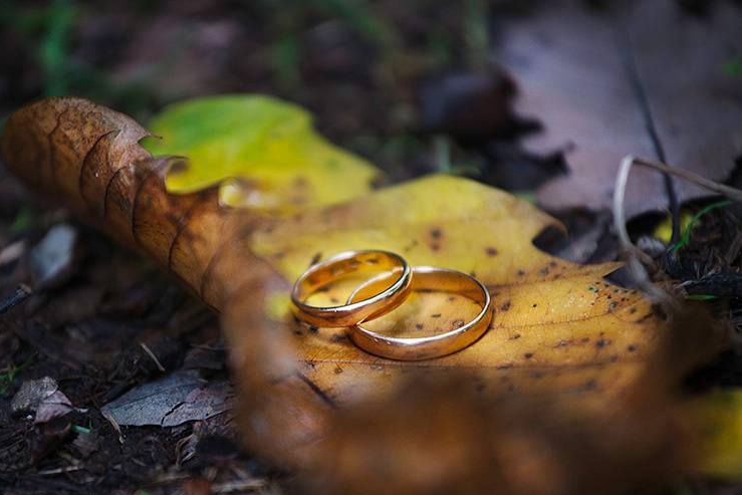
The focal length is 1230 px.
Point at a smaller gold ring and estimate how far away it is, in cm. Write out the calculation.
Position in the image: (433, 340)
Edges: (355, 343), (490, 296)
Size in the image = sqrt((490 - 355)**2 + (343 - 296)**2) = 143 px
Actual size ~ 2.2 cm
Depth = focal length * actual size / size in the image = 1230 * 2.2 / 143 = 18.9 cm
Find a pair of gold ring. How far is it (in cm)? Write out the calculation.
Position in the image: (389, 300)
Edges: (294, 286), (489, 320)
Size in the image = sqrt((489 - 294)**2 + (320 - 286)**2) = 198 px
Actual size ~ 3.2 cm
Depth = focal length * actual size / size in the image = 1230 * 3.2 / 198 = 19.9 cm
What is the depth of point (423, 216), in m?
0.22
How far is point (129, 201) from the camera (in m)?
0.20
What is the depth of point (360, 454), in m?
0.15
